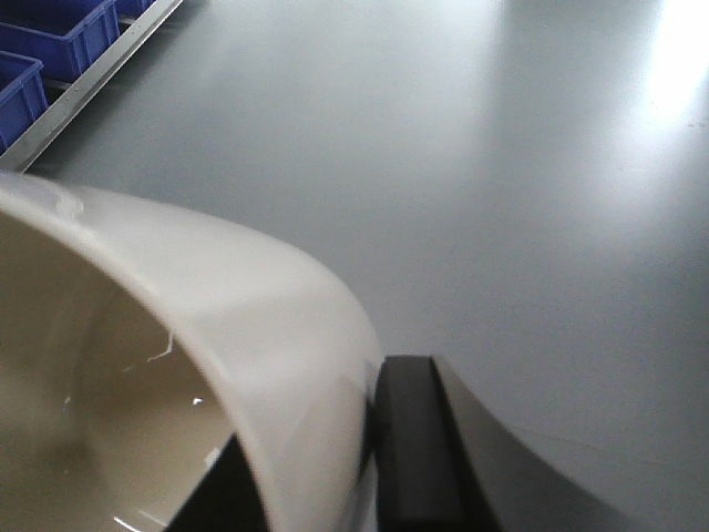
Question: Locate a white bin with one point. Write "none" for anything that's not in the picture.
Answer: (221, 299)

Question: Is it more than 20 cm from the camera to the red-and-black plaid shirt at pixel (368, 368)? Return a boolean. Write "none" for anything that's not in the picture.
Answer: none

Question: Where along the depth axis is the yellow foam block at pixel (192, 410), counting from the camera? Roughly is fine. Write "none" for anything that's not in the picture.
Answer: none

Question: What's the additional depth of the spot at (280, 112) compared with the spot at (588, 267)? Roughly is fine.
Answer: 64 cm.

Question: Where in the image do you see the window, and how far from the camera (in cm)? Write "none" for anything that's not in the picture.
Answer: none

